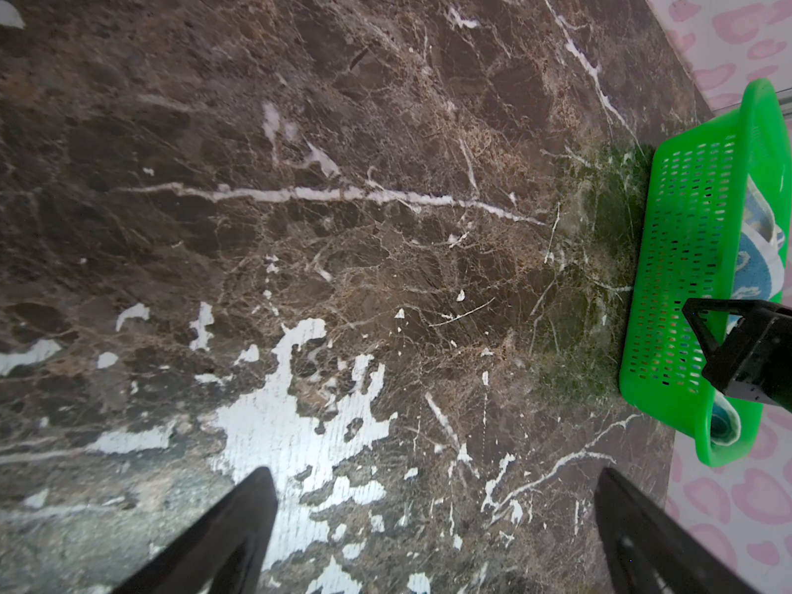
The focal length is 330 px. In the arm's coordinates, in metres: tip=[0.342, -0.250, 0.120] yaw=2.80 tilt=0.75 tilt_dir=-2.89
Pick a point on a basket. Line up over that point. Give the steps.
Basket: pixel (703, 164)
Going straight down, the gripper lands at: (303, 384)
Offset right in the picture ≈ 0.384 m
Offset up in the picture ≈ 0.159 m
Picture right, in the arm's axes = (cos(yaw), sin(yaw)) = (cos(2.80), sin(2.80)) = (-0.942, 0.335)
Picture up, in the arm's axes = (-sin(yaw), cos(yaw)) = (-0.335, -0.942)
Move = offset right * picture right + offset up * picture up = 0.384 * (-0.942, 0.335) + 0.159 * (-0.335, -0.942) = (-0.415, -0.021) m
Goal = tip + move = (0.342, -0.250) + (-0.415, -0.021) = (-0.073, -0.271) m
Distance to move = sqrt((-0.415)^2 + (-0.021)^2) = 0.416 m
Lined up already (within 0.02 m)? 0.416 >= 0.02, so no
